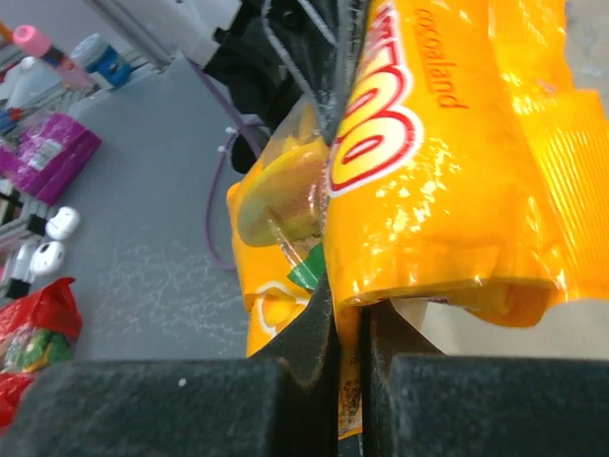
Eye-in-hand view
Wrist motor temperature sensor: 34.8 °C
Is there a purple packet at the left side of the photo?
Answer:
Yes, there is
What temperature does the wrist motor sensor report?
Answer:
34.8 °C
The orange candy bag at x=453, y=172 is how far from the camera?
Answer:
9.2 centimetres
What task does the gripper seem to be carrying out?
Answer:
Picking up or moving a packet
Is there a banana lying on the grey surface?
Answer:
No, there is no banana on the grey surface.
